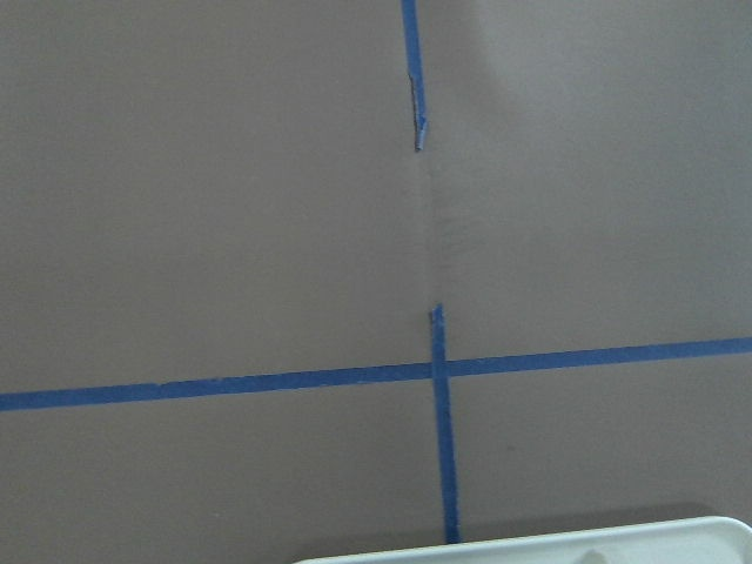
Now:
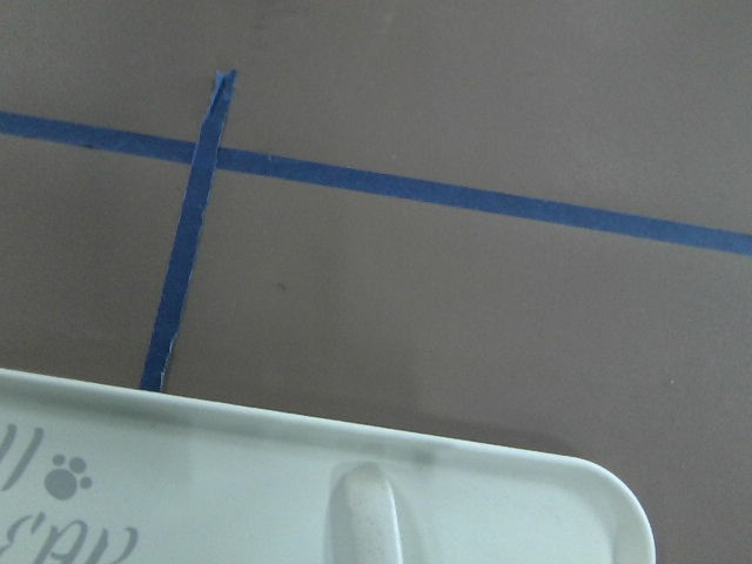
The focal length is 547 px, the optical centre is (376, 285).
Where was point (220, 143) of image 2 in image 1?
[446, 358]
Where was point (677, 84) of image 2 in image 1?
[714, 244]
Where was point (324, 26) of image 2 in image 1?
[488, 257]
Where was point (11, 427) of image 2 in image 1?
out of view
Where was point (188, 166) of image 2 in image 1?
[431, 379]
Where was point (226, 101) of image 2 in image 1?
[441, 327]
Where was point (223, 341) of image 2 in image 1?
[487, 494]
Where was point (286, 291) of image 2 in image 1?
[515, 451]
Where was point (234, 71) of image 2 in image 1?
[440, 304]
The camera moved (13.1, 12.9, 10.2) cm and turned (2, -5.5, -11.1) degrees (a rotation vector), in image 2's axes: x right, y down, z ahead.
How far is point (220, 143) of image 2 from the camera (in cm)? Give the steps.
In image 1: (446, 358)
Lens distortion: small
Corrected for the turn = (446, 358) rotated by (-2, 5.5, 11.1) degrees = (483, 396)
Shift in x = 483 - 220 = 263 px
Pixels from centre = 483 - 376 = 107 px
Depth = (focal length · move right - pixels from centre · move ahead) / shift = (547 · 13.1 - 107 · 10.2) / 263 = (7165.7 - 1091.4) / 263 = 6074.3 / 263 = 23.1 cm
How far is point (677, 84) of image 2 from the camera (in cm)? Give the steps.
In image 1: (714, 244)
Lens distortion: small
Corrected for the turn = (714, 244) rotated by (-2, 5.5, 11.1) degrees = (791, 337)
Shift in y = 337 - 84 = 253 px
Pixels from centre = 337 - 285 = 52 px
Depth = (focal length · move down - pixels from centre · move ahead) / shift = (547 · 12.9 - 52 · 10.2) / 253 = (7056.3 - 530.4) / 253 = 6525.9 / 253 = 25.8 cm
